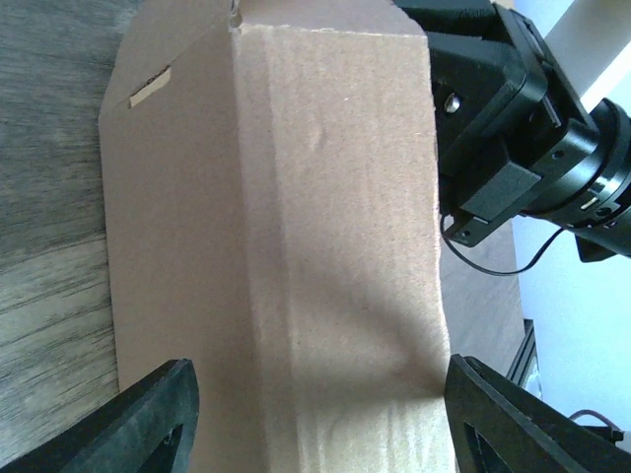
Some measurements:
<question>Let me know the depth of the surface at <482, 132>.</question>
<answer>roughly 14.3 cm</answer>
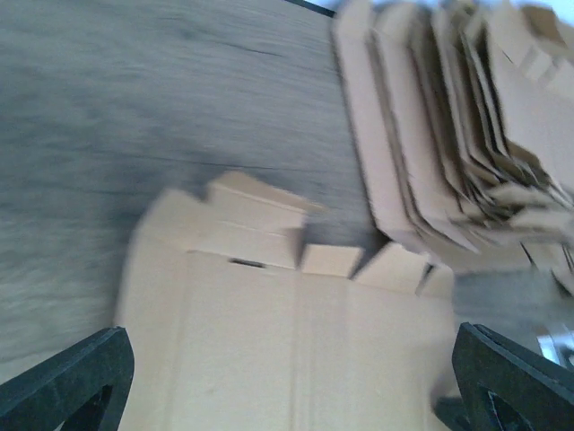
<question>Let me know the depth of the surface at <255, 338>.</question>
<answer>roughly 27.0 cm</answer>
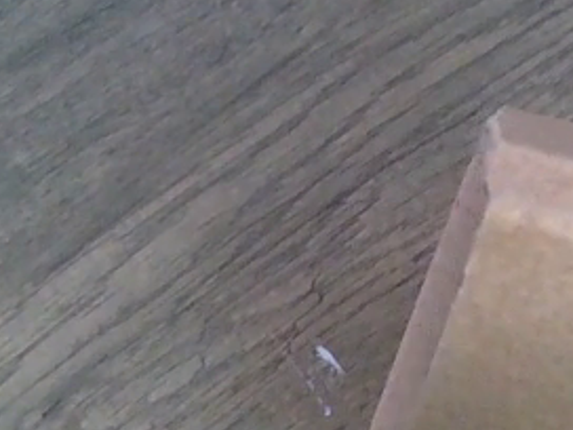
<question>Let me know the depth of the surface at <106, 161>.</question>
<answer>roughly 28.8 cm</answer>
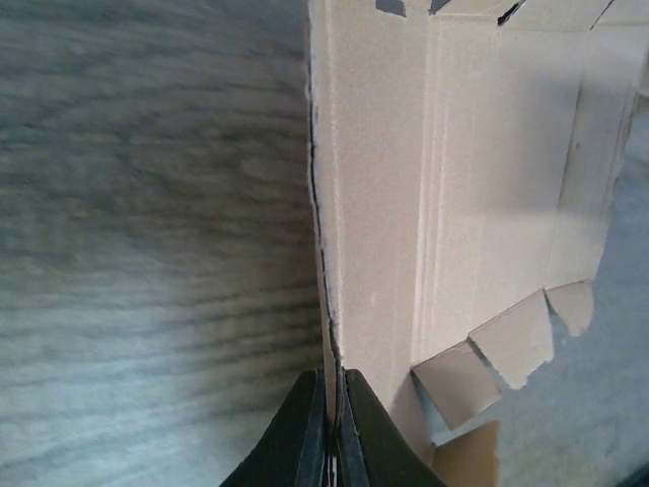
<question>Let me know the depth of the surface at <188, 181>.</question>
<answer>roughly 15.5 cm</answer>
